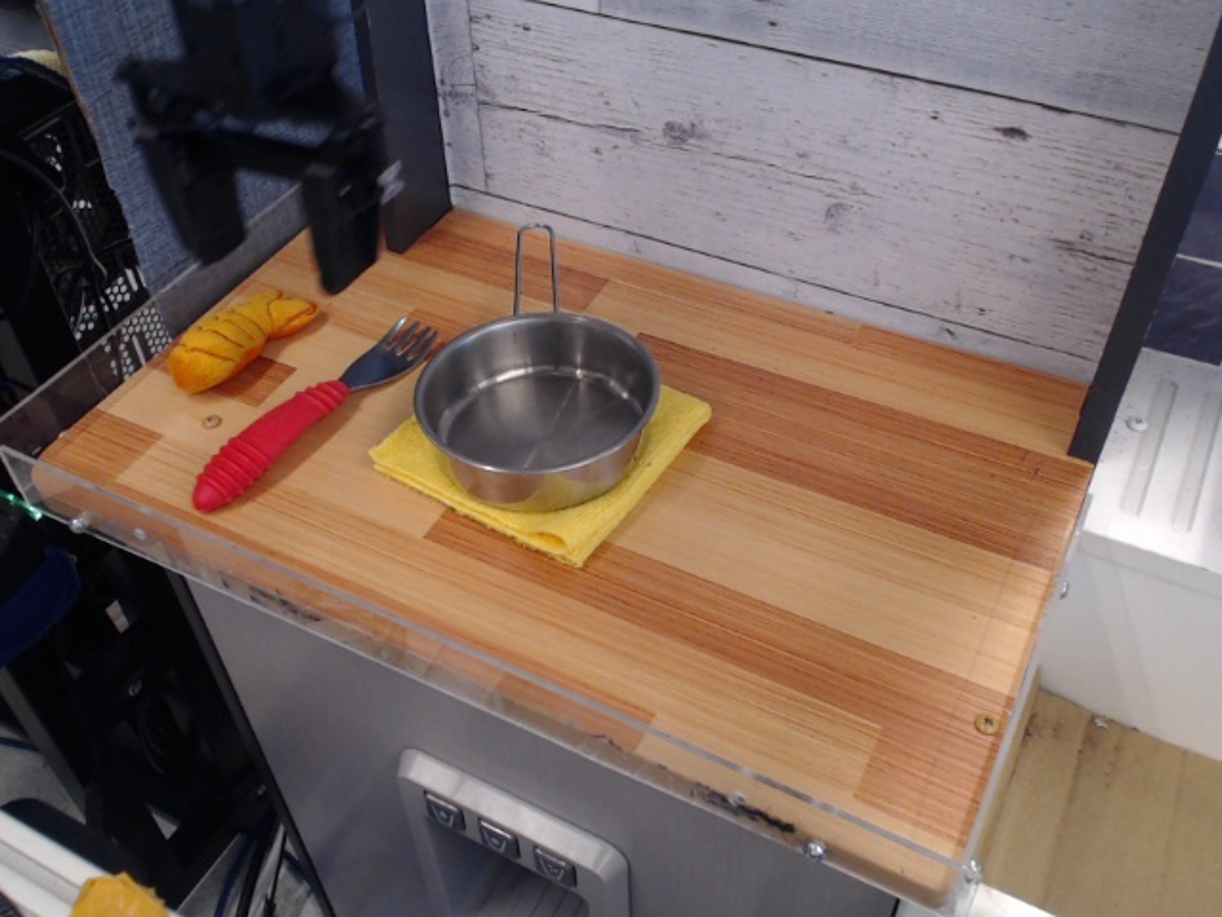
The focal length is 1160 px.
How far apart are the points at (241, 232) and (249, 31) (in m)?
0.099
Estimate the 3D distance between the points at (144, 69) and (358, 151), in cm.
8.4
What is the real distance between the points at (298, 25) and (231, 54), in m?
0.026
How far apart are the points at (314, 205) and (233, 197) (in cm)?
6.5
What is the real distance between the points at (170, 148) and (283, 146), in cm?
3.8
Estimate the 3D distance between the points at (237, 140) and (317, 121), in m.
0.043
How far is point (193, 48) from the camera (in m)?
0.361
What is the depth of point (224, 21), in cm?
34.9
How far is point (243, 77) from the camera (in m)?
0.360
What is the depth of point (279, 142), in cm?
38.9
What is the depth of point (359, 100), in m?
0.371
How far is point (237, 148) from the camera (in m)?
0.388
